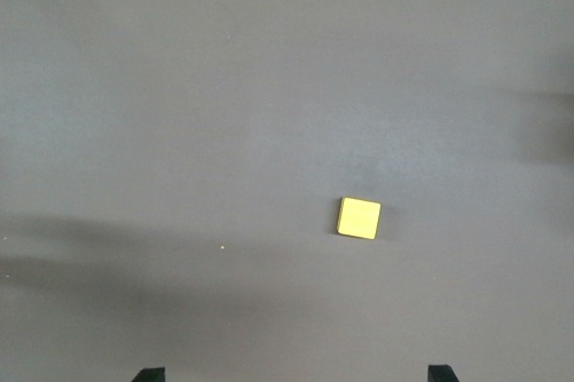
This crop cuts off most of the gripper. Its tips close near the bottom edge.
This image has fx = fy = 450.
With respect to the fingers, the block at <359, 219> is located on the right.
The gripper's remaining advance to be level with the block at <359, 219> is 434 millimeters.
